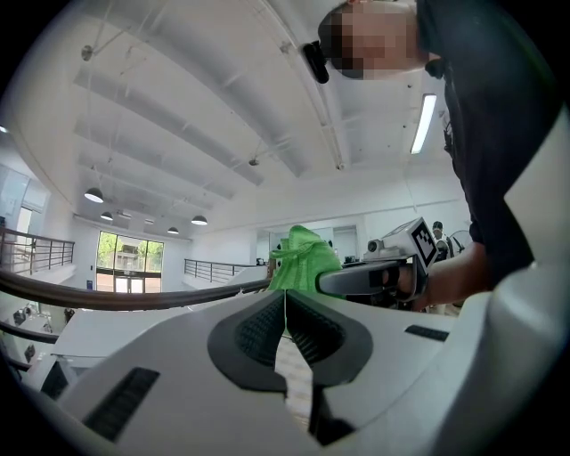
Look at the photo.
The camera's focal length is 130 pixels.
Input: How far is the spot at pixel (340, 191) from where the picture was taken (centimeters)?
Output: About 310.6cm.
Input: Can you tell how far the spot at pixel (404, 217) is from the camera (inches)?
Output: About 96.4in.
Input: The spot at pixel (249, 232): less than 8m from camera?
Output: Yes.
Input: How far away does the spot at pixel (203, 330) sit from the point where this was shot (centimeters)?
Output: About 4.9cm.
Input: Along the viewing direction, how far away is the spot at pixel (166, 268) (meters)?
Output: About 4.520m.
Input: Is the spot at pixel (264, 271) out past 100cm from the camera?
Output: Yes.
